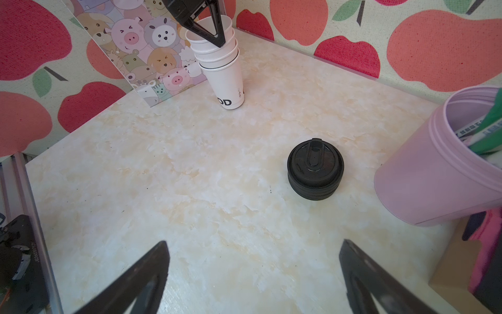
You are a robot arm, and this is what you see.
If the pink cup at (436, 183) were removed, would the number of items to the left of the gripper, from the camera's view, go down? Answer in JSON.
Answer: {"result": "no"}
Starting at the black lid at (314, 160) and applying the offset to the pink cup twice, on which side of the pink cup do you land, left or right? Answer in JSON.
Answer: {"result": "right"}
Suppose someone insists the pink cup is not farther from the camera than the black lid. Are they right or wrong? Answer in JSON.
Answer: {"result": "right"}
A laser rangefinder at the camera fires one pulse that strikes both the pink cup and the black lid. Does the reflection off the pink cup come back earlier? Answer in JSON.
Answer: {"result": "yes"}
